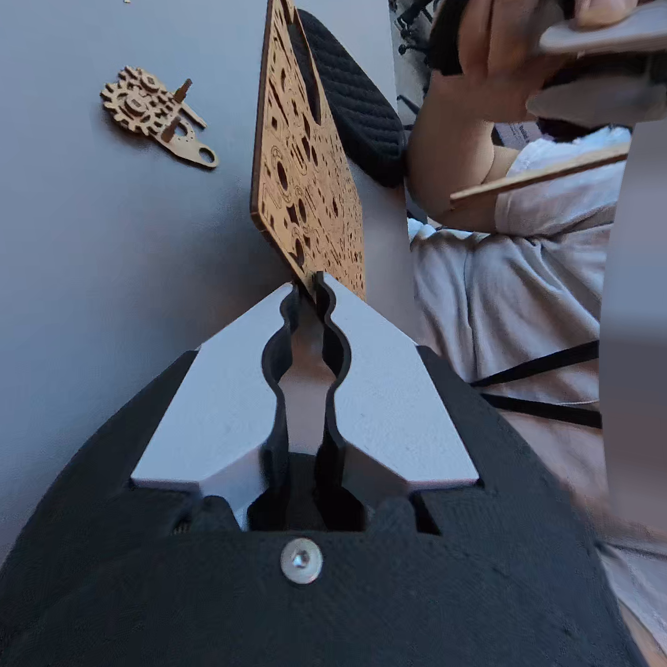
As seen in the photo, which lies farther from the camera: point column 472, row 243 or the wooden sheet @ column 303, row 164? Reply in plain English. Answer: Point column 472, row 243 lies farther out.
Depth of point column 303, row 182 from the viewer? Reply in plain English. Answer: It's 14.8cm away.
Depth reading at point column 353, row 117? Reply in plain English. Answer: Point column 353, row 117 sits about 32.4cm away.
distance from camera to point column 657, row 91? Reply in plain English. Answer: Depth: 14.2cm.
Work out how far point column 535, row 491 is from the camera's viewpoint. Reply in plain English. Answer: About 6.7cm.
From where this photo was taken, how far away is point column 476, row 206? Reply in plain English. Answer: Looks like 43.3cm.
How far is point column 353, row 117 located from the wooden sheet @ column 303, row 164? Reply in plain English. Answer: I get 21.9cm.
